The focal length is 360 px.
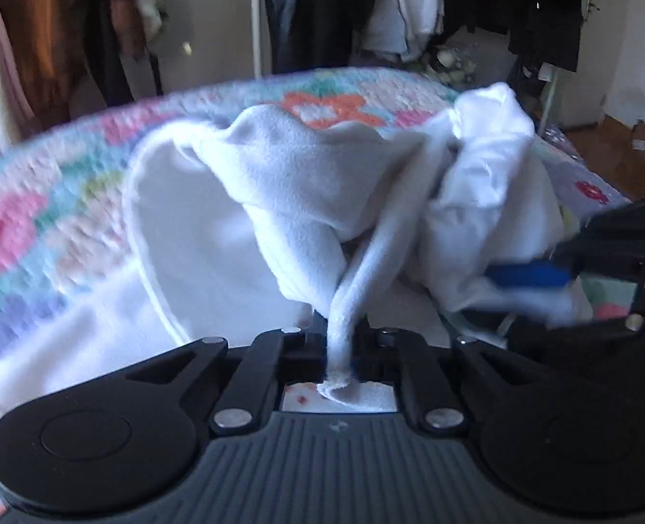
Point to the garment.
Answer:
[293, 202]

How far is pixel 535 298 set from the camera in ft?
0.528

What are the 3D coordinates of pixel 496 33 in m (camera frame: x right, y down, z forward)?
(0.709, -0.922, 1.124)

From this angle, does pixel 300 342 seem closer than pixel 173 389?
No

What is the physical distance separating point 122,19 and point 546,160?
2.798 ft

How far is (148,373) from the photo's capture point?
78 millimetres

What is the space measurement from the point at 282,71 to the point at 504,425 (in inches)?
36.31

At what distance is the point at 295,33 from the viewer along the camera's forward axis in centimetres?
74.5

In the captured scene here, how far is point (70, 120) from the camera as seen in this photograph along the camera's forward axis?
68.6 cm

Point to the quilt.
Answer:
(8, 231)

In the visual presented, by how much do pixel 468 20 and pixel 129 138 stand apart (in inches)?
45.78

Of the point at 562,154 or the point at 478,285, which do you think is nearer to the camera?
the point at 478,285

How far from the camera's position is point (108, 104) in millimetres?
693

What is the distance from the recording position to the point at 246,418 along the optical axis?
0.064 metres

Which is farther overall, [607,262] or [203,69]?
[203,69]

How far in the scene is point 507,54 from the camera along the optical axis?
4.228 feet

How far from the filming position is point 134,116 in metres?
0.469

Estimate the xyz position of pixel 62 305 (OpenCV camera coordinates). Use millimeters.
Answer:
(-200, 38, 224)

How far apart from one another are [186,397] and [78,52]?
0.882 metres
